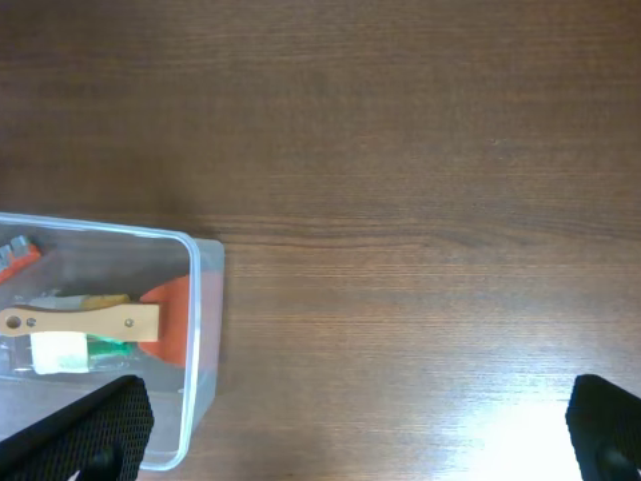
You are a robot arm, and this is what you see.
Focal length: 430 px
camera to point (378, 400) distance pls
Tell me briefly.
About 42.0 centimetres from the camera.
What is the distance between the camera and point (131, 165)? Tell me briefly.
Estimated at 43.4 centimetres.
Straight-line distance, point (448, 185) to point (58, 169)? Answer in a sentence.
I get 38.0 centimetres.
Is point (448, 185) less than 77 centimetres from the camera?
yes
What's farther from the viewpoint: point (630, 143) or point (176, 413)? Tell me briefly.
Probably point (176, 413).
How far does point (347, 35) lie from the point of view of this shot? Tell me briefly.
40.7 centimetres from the camera.
Need depth of point (58, 169) from the camera. Tell me briefly.
Roughly 44.1 centimetres from the viewpoint.
